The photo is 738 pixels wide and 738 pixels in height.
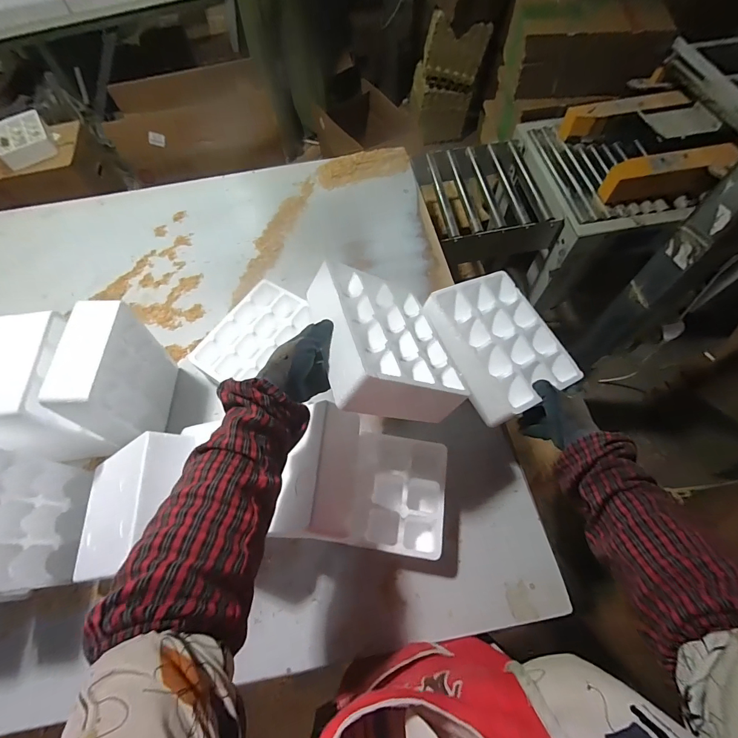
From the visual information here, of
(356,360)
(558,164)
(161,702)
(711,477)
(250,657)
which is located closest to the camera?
(161,702)

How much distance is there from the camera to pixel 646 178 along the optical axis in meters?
1.056

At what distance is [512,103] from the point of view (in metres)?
1.314

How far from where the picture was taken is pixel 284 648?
571 millimetres

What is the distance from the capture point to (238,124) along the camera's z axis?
5.017 feet

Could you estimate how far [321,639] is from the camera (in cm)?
57.2

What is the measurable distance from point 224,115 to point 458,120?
145.9cm

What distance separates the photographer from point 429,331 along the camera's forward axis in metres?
0.590

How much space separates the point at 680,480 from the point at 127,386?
6.785 feet

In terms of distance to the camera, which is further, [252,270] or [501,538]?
[252,270]

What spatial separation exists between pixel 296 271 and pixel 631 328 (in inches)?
34.29

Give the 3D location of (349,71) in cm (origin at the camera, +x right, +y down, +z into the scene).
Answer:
(-11.9, -185.0, 225.9)

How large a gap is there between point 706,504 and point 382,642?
1.006 metres

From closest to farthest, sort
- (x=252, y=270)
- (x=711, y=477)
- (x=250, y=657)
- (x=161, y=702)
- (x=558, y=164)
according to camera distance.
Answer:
(x=161, y=702) → (x=250, y=657) → (x=252, y=270) → (x=558, y=164) → (x=711, y=477)

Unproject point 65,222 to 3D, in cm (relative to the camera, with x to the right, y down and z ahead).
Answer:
(-87.5, -42.2, 104.5)

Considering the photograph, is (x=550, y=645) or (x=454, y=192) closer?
(x=550, y=645)

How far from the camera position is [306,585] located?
0.608 meters

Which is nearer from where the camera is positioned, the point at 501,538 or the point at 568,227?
the point at 501,538

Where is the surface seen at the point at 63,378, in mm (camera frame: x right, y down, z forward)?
(-439, 13, 523)

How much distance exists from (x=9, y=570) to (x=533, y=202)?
4.886 ft

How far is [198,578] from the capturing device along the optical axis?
0.280 metres

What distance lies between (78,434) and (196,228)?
622 mm

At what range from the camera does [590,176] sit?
113.5 centimetres
